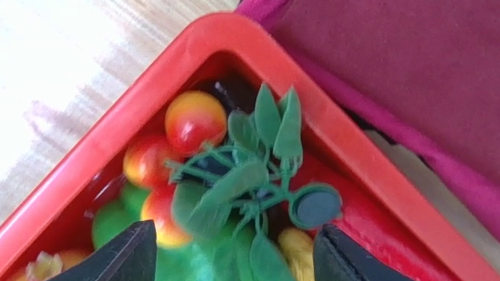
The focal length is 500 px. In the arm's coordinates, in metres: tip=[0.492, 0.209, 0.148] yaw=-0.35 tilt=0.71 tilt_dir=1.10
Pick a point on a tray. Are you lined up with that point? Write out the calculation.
Tray: pixel (81, 189)
Going straight down, the gripper lands at: (221, 202)
Offset right in the image ≈ -0.055 m
Offset up in the image ≈ 0.004 m
Image right, in the arm's axes = (cos(yaw), sin(yaw)) = (cos(-0.35), sin(-0.35)) = (0.939, -0.343)
Image up, in the arm's axes = (-sin(yaw), cos(yaw)) = (0.343, 0.939)
Move = offset right * image right + offset up * image up = -0.055 * (0.939, -0.343) + 0.004 * (0.343, 0.939) = (-0.050, 0.023) m
Target = tip + move = (0.492, 0.209) + (-0.050, 0.023) = (0.442, 0.232) m
Distance to move = sqrt((-0.050)^2 + 0.023^2) = 0.055 m
Lined up (within 0.02 m)? 0.055 >= 0.02, so no
